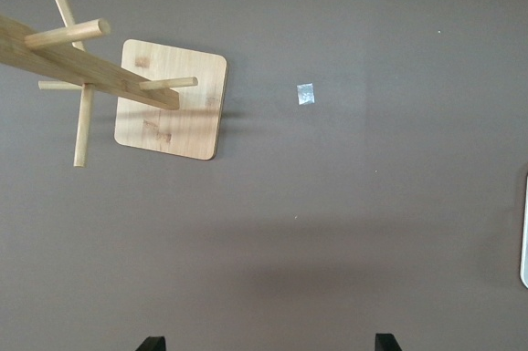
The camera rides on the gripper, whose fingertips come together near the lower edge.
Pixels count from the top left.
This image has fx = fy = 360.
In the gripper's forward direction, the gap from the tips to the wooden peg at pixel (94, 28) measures 7.4 cm.
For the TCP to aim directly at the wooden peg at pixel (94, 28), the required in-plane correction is 11.7 cm left and 17.2 cm up.
